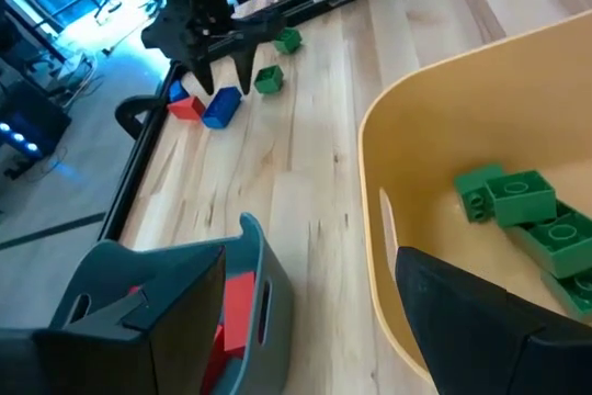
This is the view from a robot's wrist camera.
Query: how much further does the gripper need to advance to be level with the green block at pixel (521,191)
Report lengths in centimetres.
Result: 11.0
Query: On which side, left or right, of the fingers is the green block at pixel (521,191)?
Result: right
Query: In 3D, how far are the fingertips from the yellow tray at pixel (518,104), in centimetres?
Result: 20.5
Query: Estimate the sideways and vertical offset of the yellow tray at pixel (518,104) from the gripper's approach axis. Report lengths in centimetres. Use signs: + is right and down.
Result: 14.4, -3.6
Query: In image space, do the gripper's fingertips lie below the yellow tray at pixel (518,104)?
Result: yes
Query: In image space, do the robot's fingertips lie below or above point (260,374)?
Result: above
